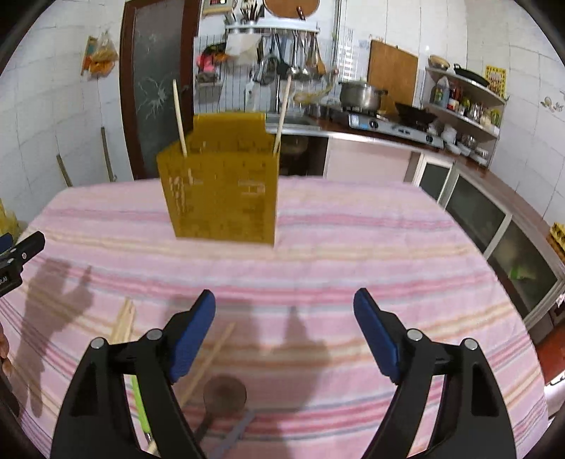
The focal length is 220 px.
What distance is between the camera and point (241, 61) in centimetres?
100.2

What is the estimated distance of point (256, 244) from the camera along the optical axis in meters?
0.299

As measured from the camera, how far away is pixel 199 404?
5.24 inches

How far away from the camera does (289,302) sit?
0.228m

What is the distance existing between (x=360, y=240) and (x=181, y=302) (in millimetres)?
256

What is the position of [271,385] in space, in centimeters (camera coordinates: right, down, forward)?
(-1.0, 13.5, 15.6)

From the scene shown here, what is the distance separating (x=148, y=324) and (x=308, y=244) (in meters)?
0.228

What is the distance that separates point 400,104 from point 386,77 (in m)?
0.328

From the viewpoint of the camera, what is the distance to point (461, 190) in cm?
103.8

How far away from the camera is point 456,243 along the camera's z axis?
30.8 centimetres

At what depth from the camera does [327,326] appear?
0.206 metres

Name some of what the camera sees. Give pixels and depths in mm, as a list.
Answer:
- yellow holder (222,198): 259 mm
- spoon (224,392): 146 mm

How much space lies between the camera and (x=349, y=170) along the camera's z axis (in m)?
1.121

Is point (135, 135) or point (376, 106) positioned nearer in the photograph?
point (376, 106)

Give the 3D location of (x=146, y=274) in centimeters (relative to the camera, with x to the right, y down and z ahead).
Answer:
(-17.7, 5.5, 23.7)

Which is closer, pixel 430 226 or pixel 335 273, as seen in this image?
pixel 335 273

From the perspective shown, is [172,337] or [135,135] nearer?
[172,337]

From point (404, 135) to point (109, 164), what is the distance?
221.5cm
